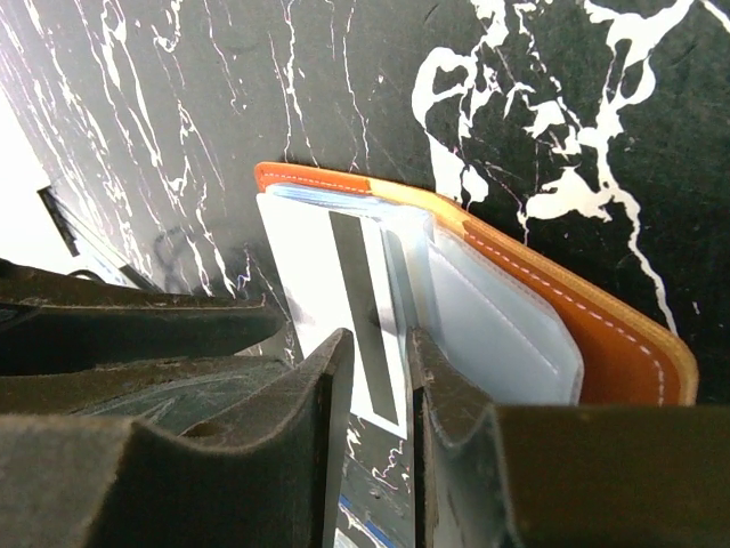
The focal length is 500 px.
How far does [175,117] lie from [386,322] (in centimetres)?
14.7

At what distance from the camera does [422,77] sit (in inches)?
4.48

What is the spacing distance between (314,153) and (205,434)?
4.33 inches

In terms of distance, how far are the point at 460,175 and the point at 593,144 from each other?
0.115ft

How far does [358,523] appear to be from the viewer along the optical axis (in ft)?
1.057

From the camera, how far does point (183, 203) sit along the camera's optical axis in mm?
278

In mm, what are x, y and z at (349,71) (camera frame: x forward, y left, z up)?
(131, 4, 53)

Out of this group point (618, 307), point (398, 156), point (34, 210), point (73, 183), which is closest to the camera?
point (618, 307)

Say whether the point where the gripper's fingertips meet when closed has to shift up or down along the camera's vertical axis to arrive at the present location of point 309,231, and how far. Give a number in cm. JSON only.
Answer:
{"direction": "up", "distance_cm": 3.3}

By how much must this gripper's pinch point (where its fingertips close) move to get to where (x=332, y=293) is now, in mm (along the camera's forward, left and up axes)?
(21, 14, 12)

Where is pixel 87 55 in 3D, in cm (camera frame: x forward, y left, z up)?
(27.9, 15.0, 11.8)

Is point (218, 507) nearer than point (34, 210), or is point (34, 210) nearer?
point (218, 507)

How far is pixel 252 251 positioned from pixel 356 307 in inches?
3.67

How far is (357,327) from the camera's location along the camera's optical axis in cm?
16.8

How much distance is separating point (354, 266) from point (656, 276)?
85mm

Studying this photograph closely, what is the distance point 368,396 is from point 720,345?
0.122 m

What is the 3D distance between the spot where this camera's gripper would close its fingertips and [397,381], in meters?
0.027

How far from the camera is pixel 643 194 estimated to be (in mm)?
88

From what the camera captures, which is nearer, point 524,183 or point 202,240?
point 524,183

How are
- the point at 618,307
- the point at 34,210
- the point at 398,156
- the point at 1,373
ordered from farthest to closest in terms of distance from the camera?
the point at 34,210 > the point at 1,373 > the point at 398,156 > the point at 618,307

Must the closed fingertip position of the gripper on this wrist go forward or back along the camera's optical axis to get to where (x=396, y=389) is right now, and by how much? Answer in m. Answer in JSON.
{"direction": "forward", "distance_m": 0.021}

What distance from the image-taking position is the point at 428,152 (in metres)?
0.124

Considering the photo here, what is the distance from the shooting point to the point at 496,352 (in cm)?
12.5

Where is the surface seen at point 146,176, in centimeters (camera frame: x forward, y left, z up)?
(30.3, 12.9, 5.8)

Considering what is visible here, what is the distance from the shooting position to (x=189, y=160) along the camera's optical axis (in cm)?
24.1

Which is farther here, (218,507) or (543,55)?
(543,55)

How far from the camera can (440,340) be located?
140 mm
